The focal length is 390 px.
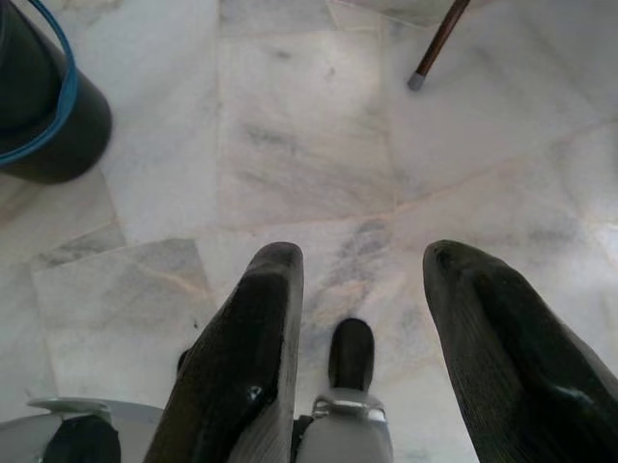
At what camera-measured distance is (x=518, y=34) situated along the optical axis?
29.12 inches

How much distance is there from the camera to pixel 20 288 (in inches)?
27.54

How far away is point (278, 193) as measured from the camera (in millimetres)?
676

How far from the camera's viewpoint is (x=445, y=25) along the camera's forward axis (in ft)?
2.07

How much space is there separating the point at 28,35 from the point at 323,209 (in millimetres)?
479

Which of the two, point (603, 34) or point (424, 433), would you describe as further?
point (603, 34)

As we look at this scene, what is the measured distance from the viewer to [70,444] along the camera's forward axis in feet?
0.86

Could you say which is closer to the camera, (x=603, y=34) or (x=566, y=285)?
(x=566, y=285)

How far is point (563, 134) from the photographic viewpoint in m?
0.66

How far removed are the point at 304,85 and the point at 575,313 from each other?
59.0 cm

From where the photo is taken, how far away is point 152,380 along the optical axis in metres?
0.65

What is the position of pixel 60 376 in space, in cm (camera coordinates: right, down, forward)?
(-42.6, 25.3, 66.9)

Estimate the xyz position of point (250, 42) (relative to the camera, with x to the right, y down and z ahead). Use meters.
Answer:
(-0.106, -0.347, 0.721)

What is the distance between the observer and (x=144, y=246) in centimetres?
68.5

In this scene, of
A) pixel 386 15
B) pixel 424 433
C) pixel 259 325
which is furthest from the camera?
pixel 386 15

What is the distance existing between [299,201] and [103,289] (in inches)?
14.85

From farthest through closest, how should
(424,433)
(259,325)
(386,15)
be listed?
(386,15)
(424,433)
(259,325)

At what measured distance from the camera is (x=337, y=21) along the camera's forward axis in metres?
0.71

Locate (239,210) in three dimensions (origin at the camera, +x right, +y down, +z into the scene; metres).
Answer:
(-0.118, -0.032, 0.677)

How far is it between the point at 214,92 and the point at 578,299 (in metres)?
0.71

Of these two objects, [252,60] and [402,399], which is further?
[252,60]

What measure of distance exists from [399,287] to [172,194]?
1.392 ft

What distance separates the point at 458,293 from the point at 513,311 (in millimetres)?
14
